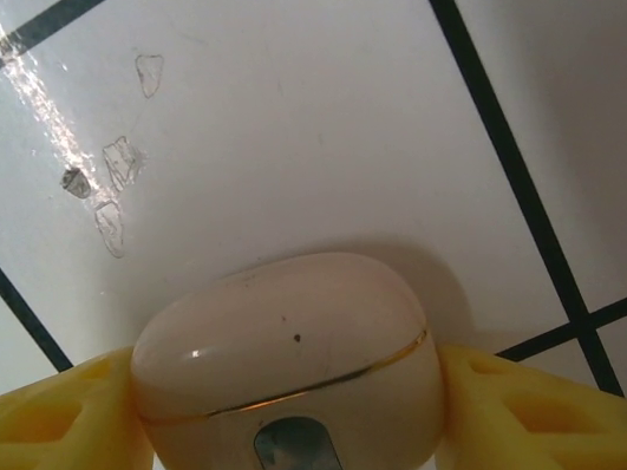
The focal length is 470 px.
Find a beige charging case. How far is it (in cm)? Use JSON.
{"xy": [294, 371], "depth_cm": 7.3}
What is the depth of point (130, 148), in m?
0.087
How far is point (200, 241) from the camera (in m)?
0.091
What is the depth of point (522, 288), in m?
0.091
